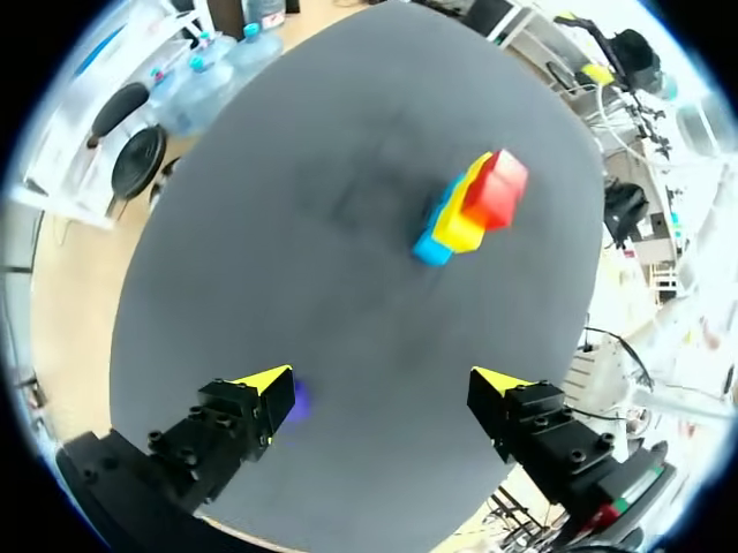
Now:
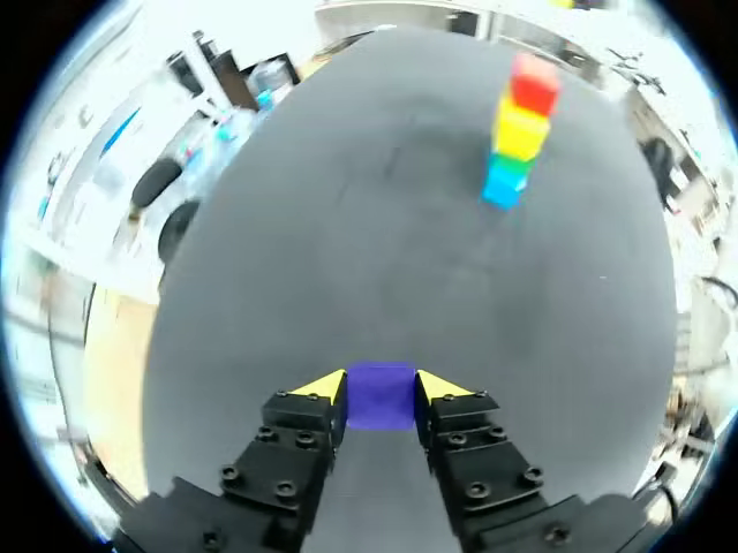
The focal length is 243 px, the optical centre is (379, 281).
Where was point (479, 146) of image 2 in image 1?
[428, 196]
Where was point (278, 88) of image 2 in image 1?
[270, 14]
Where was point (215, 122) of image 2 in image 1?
[193, 45]
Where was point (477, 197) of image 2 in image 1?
[409, 249]
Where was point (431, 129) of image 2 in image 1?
[393, 164]
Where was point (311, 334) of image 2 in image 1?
[257, 341]
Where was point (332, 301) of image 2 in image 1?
[274, 319]
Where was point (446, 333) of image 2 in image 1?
[353, 356]
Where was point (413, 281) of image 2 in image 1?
[336, 315]
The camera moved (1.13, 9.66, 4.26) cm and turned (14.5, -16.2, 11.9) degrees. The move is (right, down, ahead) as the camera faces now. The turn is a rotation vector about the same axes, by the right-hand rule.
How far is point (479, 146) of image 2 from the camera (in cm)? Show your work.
Same point in image 1: (428, 196)
Lens distortion: too large to triangulate
Depth by eye ≈ 22.1 cm
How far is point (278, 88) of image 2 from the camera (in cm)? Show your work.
Same point in image 1: (270, 14)
Lens distortion: too large to triangulate
Depth by eye ≈ 118.1 cm
